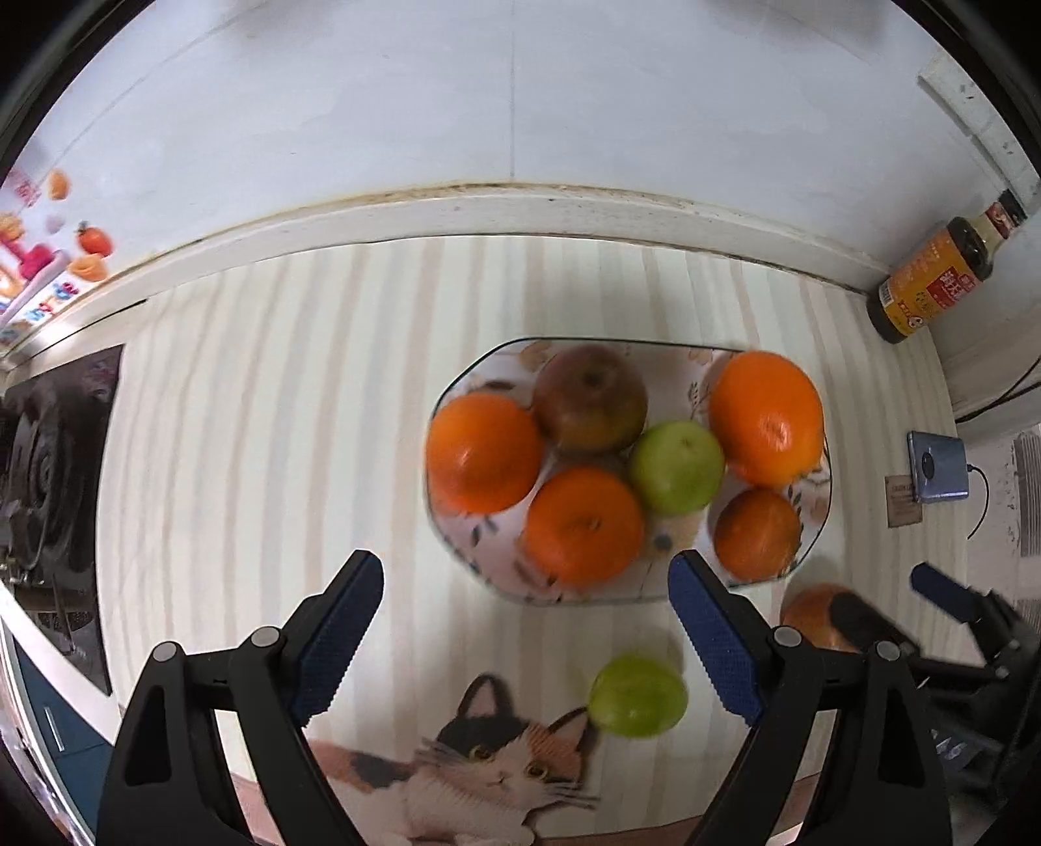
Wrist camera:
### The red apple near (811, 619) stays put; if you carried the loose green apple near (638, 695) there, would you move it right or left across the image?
Right.

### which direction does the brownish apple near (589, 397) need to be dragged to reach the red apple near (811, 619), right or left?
Right.

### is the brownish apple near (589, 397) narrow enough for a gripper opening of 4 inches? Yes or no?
Yes.

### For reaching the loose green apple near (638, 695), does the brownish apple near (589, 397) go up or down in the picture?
Down.

